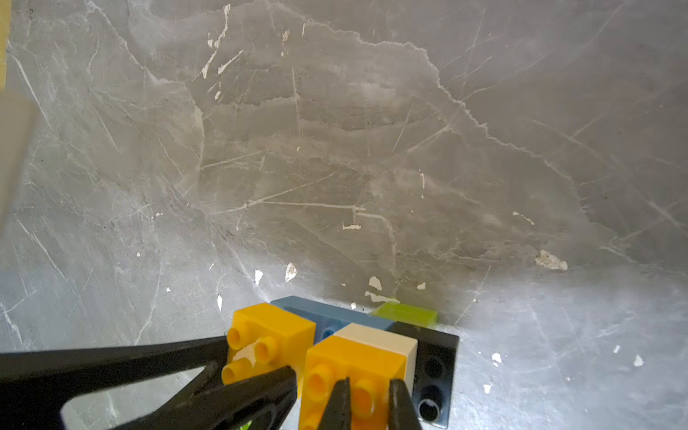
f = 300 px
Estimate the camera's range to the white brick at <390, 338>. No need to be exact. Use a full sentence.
Looking through the camera, the white brick at <390, 338> is about 11 centimetres away.
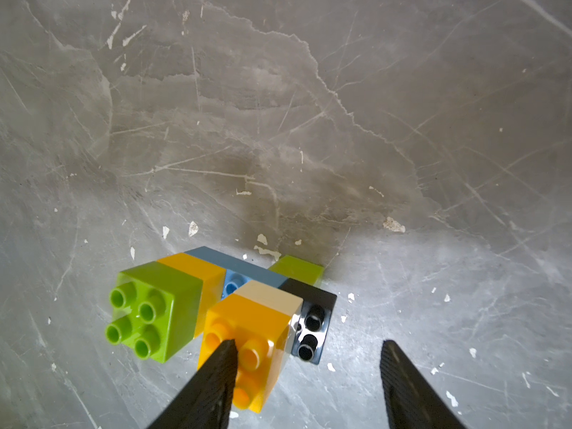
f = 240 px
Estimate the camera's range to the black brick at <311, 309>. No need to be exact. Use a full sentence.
Looking through the camera, the black brick at <311, 309> is about 13 centimetres away.
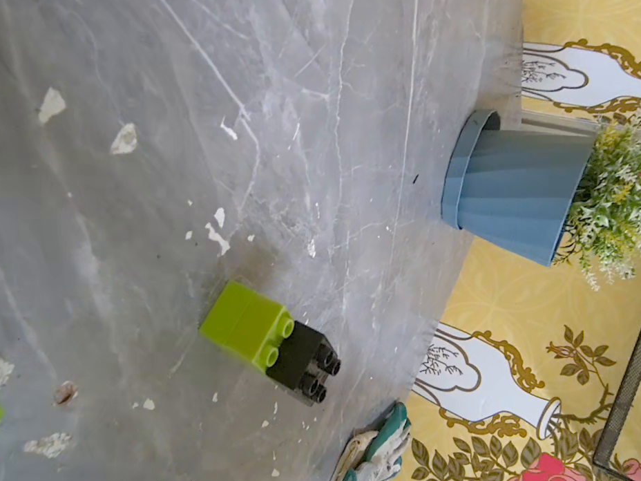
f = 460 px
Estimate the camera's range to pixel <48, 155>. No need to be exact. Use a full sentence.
Looking through the camera, pixel <48, 155> is about 15 centimetres away.
